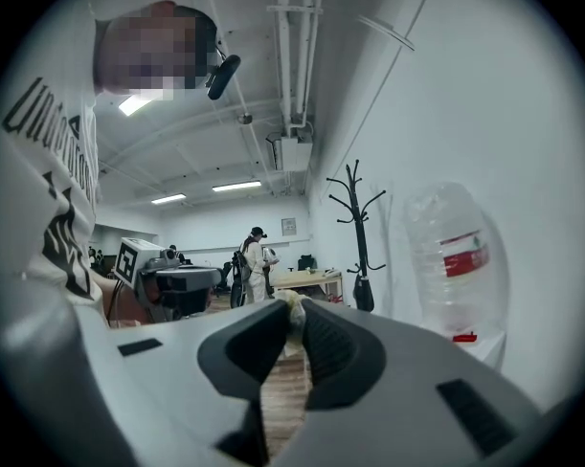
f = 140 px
- Determine whether point <175, 236> is positioned at a distance of less than 6.1 ft from the camera.
= No.
- Locate the coat stand and estimate the distance from the camera (feet). Not visible? Then just say 'skip'.
= <360, 234>, 3 ft
